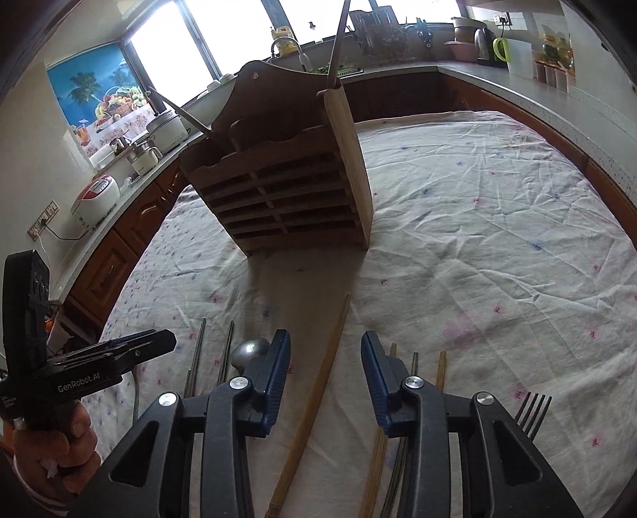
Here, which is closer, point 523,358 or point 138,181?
point 523,358

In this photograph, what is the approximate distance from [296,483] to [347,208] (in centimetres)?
20.3

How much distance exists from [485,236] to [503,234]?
1.9 centimetres

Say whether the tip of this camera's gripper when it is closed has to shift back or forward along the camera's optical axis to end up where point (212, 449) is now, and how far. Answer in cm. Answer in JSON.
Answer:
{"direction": "back", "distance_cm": 8.2}

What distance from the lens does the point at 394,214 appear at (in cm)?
23.4

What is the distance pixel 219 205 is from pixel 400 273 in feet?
0.581

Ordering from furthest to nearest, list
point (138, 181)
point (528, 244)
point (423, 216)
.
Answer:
point (138, 181), point (423, 216), point (528, 244)

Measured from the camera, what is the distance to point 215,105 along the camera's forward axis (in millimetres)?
1446

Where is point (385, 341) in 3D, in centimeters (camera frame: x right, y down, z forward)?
(4.2, 4.6, 16.0)

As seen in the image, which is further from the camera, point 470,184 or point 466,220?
point 470,184

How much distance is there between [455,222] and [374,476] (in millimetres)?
214

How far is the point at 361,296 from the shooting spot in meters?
0.189

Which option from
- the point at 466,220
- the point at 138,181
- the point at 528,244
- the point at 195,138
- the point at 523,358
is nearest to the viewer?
the point at 523,358

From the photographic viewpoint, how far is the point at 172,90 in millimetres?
1425

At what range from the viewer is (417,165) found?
0.916 feet

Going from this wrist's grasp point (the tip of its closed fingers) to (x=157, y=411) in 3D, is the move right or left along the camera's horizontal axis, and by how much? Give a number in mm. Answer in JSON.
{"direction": "left", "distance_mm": 56}

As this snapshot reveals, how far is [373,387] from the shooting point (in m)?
0.090

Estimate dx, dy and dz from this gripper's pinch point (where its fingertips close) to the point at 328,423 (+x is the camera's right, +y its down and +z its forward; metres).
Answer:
(0.002, 0.059, 0.006)

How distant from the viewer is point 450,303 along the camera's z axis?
0.522ft

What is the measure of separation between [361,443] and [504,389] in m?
0.094

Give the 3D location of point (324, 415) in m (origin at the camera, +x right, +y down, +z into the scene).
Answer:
(0.000, 0.091, 0.139)

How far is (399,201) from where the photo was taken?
0.807ft

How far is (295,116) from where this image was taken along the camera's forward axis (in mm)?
181

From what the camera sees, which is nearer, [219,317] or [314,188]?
[314,188]

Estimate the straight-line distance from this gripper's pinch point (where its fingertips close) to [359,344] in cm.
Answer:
4.4

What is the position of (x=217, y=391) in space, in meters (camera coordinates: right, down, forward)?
(-0.037, 0.041, 0.073)

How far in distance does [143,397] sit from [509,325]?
1.119ft
